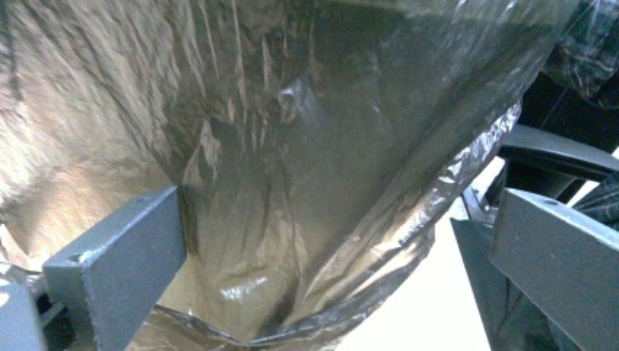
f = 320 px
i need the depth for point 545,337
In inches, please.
12.6 inches

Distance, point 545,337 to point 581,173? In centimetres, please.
26.8 centimetres

